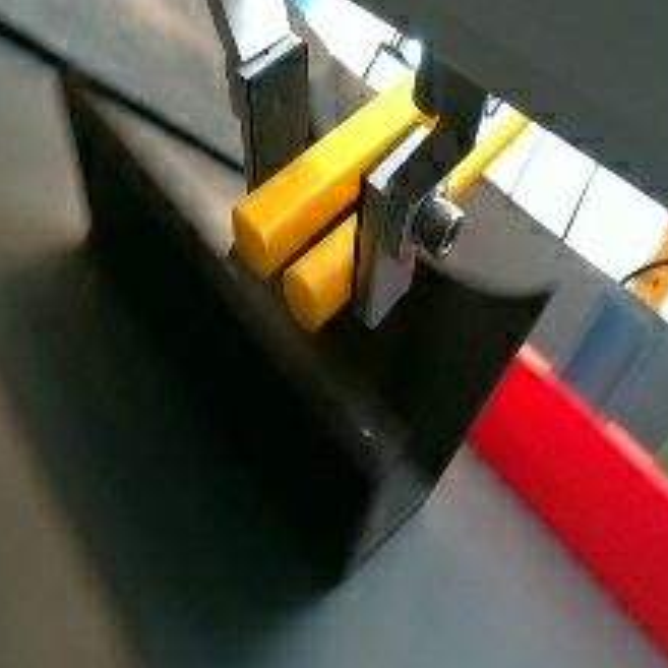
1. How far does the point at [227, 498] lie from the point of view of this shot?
The camera is 4.4 inches from the point at [227, 498].
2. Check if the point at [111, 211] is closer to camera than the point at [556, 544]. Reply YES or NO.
YES
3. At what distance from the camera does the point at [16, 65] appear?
It's about 9.4 inches away.
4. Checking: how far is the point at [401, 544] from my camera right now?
Depth: 5.9 inches.
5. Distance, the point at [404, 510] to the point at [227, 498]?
Roughly 2.6 inches.
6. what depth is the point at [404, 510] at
The point at [404, 510] sits about 6.1 inches away.
